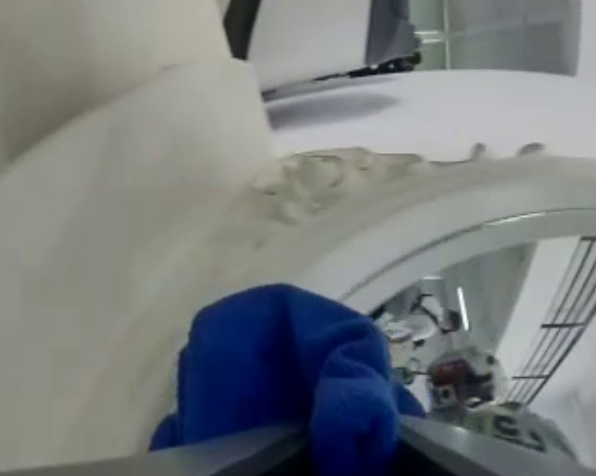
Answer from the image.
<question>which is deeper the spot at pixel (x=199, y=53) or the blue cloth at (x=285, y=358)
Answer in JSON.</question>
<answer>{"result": "spot at pixel (x=199, y=53)"}</answer>
